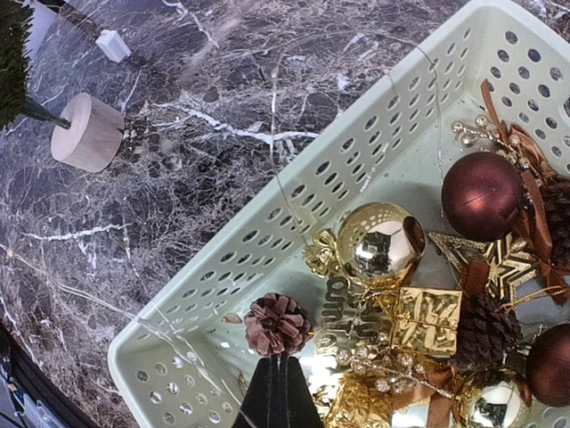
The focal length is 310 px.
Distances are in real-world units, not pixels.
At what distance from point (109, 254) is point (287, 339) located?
202 millimetres

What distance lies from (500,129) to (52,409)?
1.882ft

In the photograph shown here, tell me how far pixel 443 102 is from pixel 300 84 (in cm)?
10.9

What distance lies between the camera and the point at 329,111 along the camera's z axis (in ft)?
0.687

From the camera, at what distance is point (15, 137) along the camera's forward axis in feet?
1.425

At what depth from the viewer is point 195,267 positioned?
0.428ft

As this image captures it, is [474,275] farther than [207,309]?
No

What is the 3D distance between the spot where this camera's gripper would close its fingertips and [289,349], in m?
0.073

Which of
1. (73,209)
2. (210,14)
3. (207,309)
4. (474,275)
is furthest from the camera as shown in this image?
(73,209)

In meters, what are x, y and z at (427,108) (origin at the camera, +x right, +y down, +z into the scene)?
(0.085, -0.060, 0.152)

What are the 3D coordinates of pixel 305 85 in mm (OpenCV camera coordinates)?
(22, -99, 220)

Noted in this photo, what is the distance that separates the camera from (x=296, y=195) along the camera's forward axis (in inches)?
5.38

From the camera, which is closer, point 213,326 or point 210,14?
point 213,326

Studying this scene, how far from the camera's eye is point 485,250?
0.498 feet

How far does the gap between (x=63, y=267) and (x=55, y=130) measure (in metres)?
0.159

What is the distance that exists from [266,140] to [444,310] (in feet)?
0.545

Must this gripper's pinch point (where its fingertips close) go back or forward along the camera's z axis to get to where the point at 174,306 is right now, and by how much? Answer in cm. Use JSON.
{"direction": "forward", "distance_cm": 5.3}

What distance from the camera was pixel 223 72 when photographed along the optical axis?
0.824ft

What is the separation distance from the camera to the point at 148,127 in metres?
0.274

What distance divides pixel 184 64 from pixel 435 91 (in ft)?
0.776

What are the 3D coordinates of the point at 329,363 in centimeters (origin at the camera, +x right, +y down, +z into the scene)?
(3.2, 8.9, 16.7)

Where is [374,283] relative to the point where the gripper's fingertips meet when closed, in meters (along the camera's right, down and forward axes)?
(0.050, -0.016, 0.056)

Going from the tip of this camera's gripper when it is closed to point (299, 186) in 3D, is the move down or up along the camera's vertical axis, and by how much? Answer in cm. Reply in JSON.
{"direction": "up", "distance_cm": 6.4}

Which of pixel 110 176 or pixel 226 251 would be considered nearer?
pixel 226 251

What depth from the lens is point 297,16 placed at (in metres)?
0.234

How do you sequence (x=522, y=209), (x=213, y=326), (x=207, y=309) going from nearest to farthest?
(x=522, y=209), (x=207, y=309), (x=213, y=326)

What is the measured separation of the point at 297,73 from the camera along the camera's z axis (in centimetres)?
22.4
